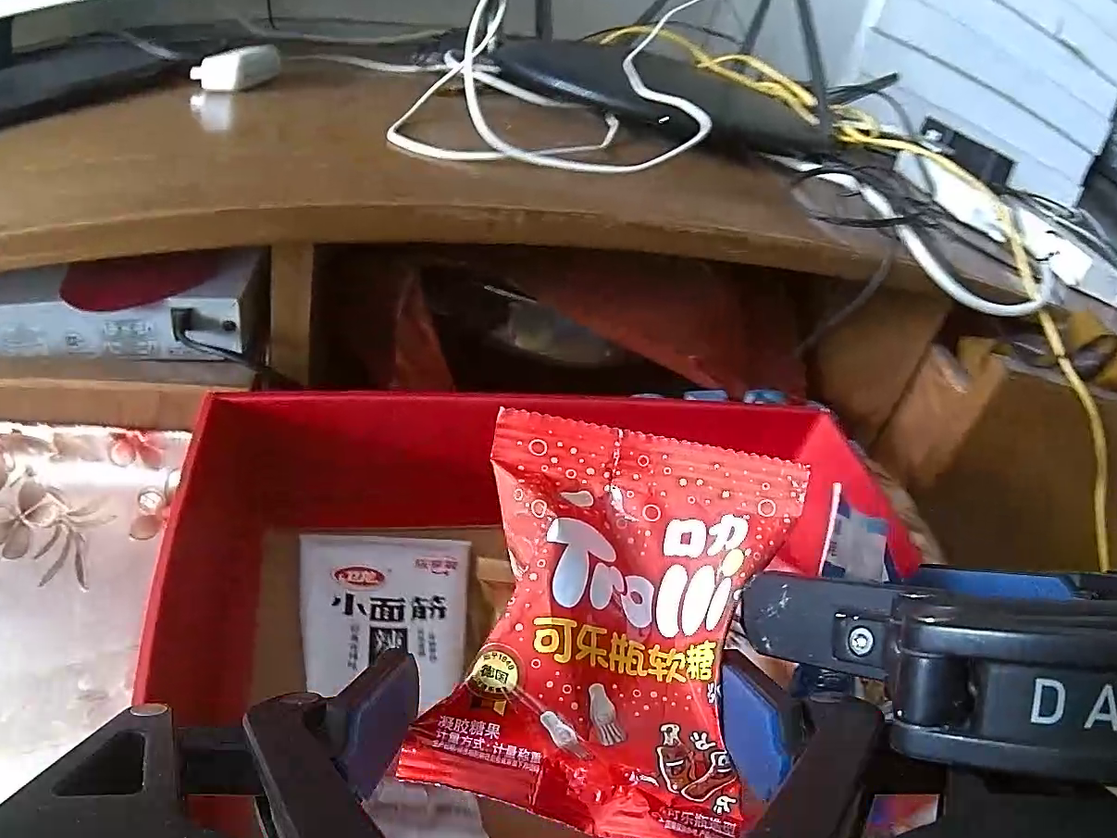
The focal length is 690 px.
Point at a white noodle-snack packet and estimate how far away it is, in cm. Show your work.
Pixel: (384, 614)
Edges: (300, 618), (466, 626)
Span in pixels = sqrt((466 - 300)^2 + (626 - 618)^2) = 166 px
Physical span: about 6.4 cm
Depth = focal length * physical span / span in pixels = 690 * 6.4 / 166 = 26.6 cm
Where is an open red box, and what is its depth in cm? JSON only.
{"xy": [219, 531], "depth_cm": 24.0}
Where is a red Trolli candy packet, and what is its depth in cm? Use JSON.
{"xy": [624, 614], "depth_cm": 14.3}
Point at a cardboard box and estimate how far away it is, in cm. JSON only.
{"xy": [1033, 475], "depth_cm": 42.7}
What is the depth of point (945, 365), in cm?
44.7
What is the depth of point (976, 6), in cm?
48.3
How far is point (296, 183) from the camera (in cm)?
25.4
